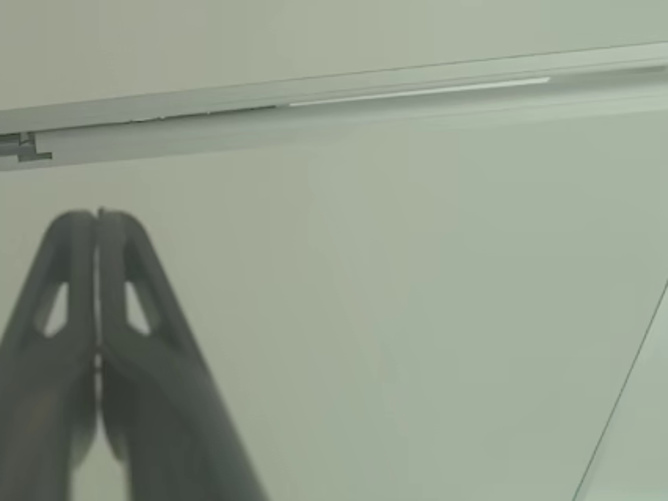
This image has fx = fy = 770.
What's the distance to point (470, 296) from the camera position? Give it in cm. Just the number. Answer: 103.1
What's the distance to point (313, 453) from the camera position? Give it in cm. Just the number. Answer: 113.3
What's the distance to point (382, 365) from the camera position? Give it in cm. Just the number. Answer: 106.4
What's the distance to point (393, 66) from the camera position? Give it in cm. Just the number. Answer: 80.7
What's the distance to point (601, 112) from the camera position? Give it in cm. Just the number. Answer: 91.5
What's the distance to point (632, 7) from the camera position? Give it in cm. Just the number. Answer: 85.0
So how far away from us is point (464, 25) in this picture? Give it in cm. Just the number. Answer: 80.4
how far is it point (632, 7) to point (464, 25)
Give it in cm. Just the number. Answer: 17.2
